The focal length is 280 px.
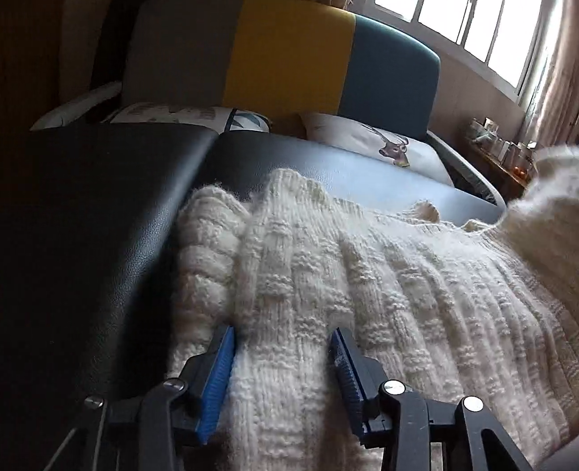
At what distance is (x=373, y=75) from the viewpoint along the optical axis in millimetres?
793

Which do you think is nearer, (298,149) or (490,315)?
(490,315)

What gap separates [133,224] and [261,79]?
74.9 centimetres

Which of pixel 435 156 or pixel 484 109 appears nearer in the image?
pixel 435 156

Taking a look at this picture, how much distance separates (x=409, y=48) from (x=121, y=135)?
3.140 ft

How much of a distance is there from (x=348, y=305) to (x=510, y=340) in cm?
11.6

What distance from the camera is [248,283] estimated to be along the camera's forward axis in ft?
0.406

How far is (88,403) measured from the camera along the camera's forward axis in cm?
5.6

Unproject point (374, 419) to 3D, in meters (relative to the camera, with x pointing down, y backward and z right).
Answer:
(0.053, -0.065, 0.025)

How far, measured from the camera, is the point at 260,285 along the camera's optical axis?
123 mm

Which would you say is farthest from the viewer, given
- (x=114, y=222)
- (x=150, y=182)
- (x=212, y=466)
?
(x=150, y=182)

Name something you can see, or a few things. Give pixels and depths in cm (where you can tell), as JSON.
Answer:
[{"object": "bright window", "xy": [462, 1]}, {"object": "deer-print cushion", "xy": [386, 144], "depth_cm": 74.1}, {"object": "cream knitted sweater", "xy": [417, 306], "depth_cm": 13.3}]

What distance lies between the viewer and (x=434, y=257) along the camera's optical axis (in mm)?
165

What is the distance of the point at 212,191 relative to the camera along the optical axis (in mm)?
153

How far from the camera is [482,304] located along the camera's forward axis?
0.457ft

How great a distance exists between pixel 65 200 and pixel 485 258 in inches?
15.09

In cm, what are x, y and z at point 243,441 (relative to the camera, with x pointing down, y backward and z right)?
(6.9, -7.3, -1.5)

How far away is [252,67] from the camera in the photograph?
2.437 feet
